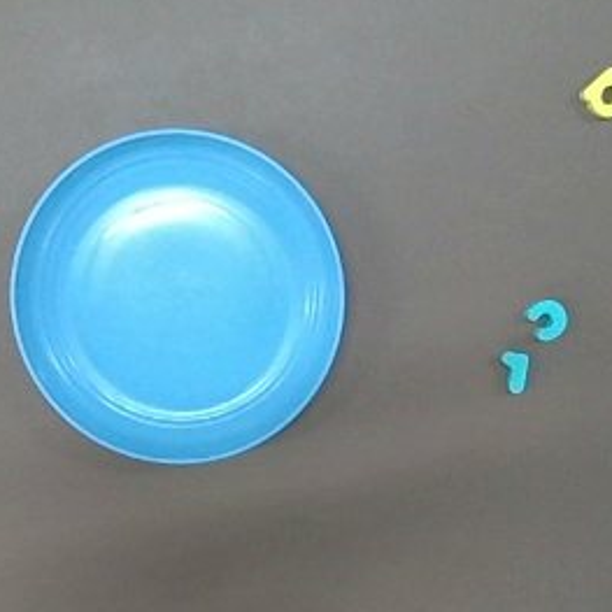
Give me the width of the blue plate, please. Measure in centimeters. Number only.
19.7
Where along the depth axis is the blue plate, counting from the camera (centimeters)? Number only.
54.8
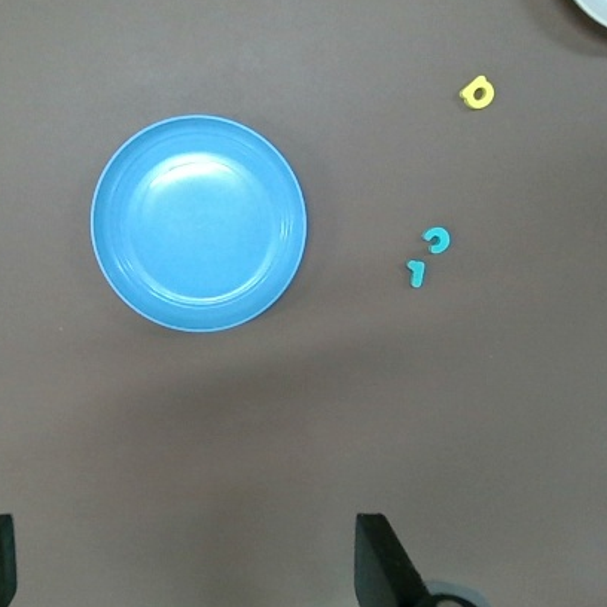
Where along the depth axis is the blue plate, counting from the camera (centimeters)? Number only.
54.6
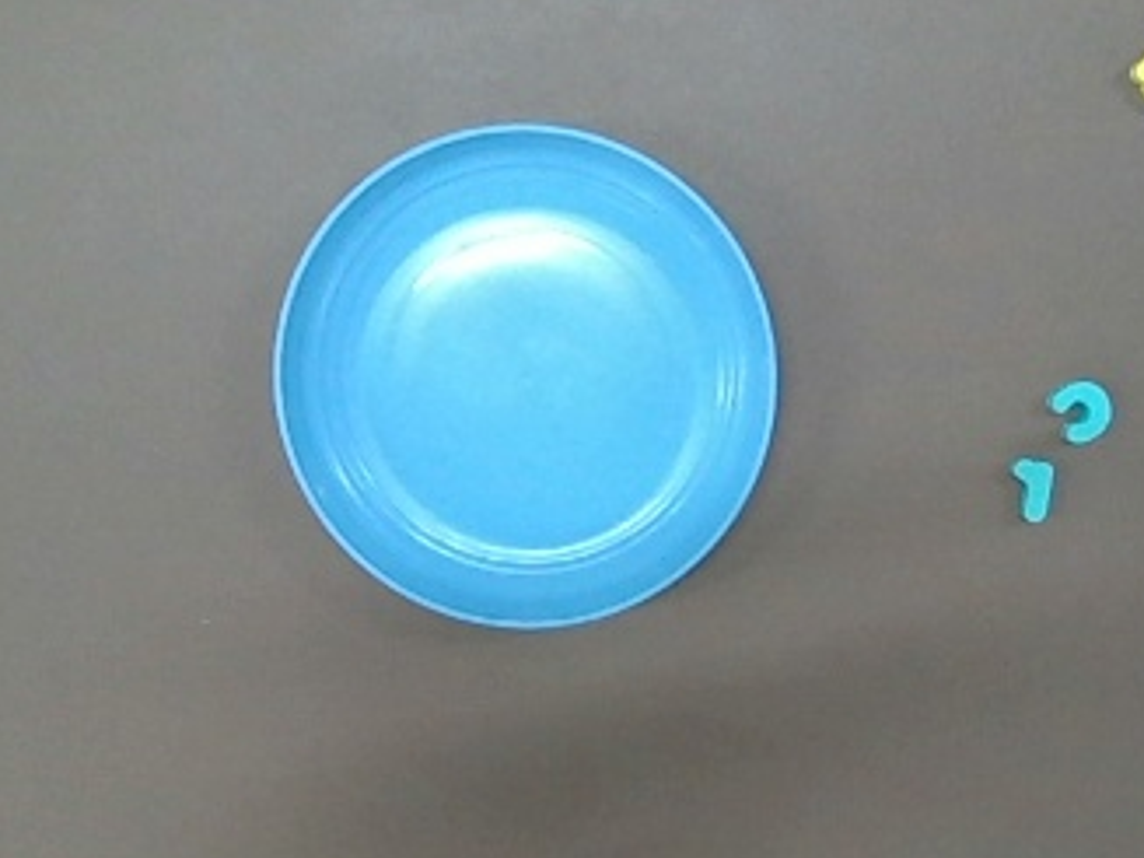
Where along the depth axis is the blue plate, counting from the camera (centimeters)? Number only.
54.8
